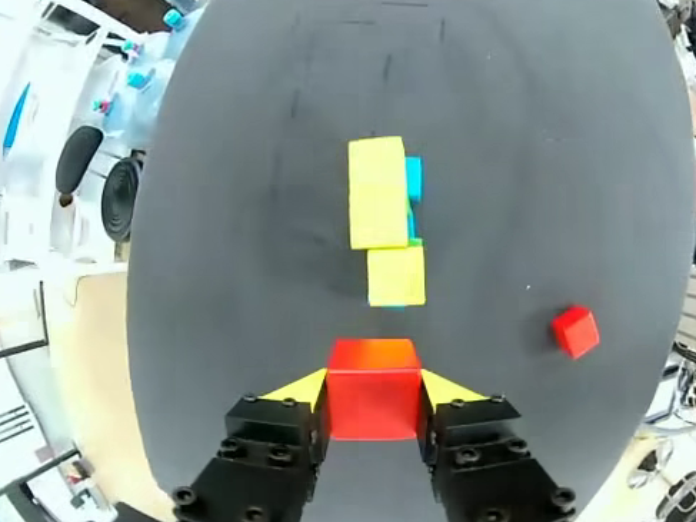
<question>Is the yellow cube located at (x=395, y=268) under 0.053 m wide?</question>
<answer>yes</answer>
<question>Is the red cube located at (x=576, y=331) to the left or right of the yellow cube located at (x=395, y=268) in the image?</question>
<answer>right</answer>
